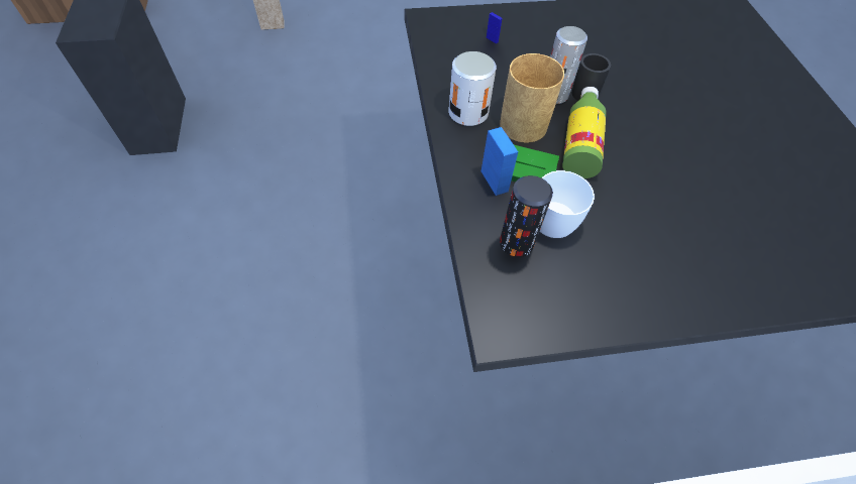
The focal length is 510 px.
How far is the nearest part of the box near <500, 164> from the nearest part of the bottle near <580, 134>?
0.099 m.
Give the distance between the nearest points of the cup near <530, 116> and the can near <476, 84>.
0.022 m.
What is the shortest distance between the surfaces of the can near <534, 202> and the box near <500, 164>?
0.071 m.
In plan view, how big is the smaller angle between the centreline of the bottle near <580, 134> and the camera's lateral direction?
76°.
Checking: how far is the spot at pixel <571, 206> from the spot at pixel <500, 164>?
0.138 m.
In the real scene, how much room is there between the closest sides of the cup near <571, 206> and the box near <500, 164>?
0.048 m.
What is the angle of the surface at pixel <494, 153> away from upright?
0°.
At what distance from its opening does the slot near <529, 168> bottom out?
0.004 m.
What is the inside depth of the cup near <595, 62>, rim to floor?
0.071 m.
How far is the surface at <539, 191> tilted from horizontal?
0°.
